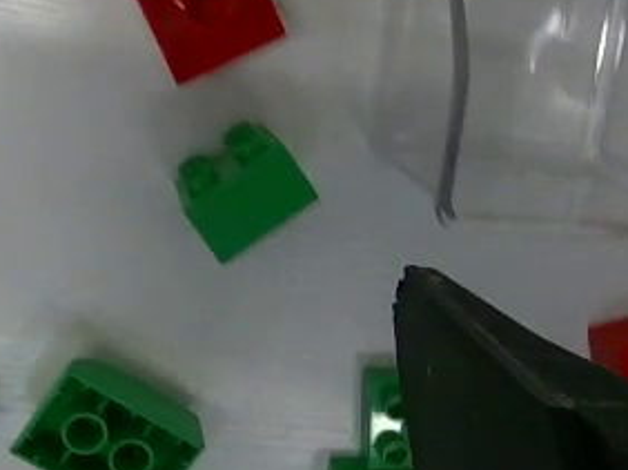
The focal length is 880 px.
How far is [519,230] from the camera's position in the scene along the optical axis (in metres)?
0.28

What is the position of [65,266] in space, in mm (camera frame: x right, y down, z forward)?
(-74, 9, 255)

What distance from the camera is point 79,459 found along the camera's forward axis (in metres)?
0.26

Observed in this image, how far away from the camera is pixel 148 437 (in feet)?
0.83

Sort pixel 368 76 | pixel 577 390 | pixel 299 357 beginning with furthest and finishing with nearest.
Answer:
pixel 299 357 → pixel 368 76 → pixel 577 390

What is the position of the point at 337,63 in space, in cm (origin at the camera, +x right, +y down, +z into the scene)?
(0.6, -5.0, 25.6)

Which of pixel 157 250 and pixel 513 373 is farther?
pixel 157 250

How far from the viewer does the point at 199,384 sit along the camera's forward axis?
0.903 ft

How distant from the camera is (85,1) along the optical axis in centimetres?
23.5

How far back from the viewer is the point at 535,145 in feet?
0.91

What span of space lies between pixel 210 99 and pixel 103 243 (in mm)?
53

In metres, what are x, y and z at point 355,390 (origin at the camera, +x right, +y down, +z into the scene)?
(0.012, 0.050, 0.288)

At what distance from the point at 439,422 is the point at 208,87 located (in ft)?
0.50

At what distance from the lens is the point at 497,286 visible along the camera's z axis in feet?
0.95

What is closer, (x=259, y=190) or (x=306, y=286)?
(x=259, y=190)

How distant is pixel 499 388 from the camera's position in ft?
0.32

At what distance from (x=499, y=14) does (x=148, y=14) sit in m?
0.11

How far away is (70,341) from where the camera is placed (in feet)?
0.86

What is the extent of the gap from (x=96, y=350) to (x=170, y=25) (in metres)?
0.10

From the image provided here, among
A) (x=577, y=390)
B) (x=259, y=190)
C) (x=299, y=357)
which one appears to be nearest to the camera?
(x=577, y=390)

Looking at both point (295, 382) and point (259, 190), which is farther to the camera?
point (295, 382)

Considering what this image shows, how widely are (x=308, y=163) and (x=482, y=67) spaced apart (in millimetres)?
58

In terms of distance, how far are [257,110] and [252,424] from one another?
0.10 meters
